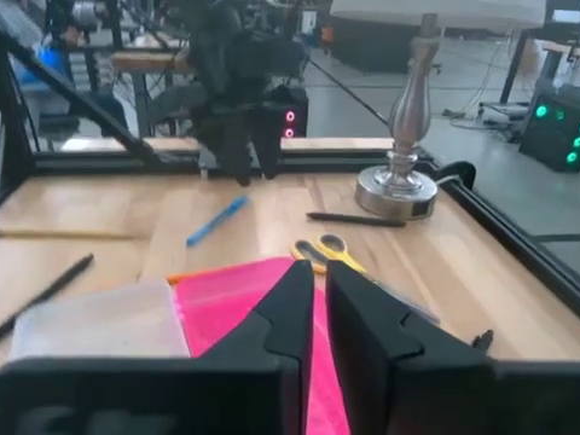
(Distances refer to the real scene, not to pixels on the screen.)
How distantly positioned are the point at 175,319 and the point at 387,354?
33.2cm

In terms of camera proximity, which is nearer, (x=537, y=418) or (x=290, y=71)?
(x=537, y=418)

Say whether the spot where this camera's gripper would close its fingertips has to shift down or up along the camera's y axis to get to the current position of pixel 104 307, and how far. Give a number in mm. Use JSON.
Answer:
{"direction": "down", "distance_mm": 68}

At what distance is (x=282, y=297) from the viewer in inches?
3.11

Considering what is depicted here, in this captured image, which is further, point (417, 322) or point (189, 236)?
point (189, 236)

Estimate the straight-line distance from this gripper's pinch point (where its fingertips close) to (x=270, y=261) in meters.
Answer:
0.325

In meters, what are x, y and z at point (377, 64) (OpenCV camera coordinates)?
(1.192, -2.084, 5.333)

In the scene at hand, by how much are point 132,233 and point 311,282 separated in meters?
0.485

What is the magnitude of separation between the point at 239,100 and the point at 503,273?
14.96 inches

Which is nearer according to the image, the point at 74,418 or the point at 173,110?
the point at 74,418

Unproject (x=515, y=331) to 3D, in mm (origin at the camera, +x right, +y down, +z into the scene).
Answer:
(232, 117, 403)

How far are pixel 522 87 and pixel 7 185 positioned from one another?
16.799 ft

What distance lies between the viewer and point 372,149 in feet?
2.665

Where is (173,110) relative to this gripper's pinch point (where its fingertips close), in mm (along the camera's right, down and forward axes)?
(-110, -111, 227)

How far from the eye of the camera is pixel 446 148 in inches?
144.10

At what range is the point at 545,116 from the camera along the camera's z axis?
3.374 m

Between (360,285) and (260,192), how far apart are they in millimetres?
566

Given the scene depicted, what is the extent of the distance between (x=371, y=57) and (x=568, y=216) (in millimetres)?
3565

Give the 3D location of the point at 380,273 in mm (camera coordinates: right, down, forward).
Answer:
(109, 68, 476)

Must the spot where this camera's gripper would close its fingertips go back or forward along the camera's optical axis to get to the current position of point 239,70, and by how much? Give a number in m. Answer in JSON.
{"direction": "forward", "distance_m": 0.264}

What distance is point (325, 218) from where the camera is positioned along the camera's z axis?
58.0 centimetres

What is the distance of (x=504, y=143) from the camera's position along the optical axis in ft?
12.590

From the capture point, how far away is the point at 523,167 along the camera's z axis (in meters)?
3.324

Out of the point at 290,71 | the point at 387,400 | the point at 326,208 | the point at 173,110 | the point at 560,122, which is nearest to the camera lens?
the point at 387,400

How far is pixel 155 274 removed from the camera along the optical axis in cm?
45.0

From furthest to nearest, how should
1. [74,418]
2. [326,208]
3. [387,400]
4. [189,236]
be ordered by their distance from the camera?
[326,208], [189,236], [387,400], [74,418]

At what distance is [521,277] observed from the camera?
48.4 centimetres
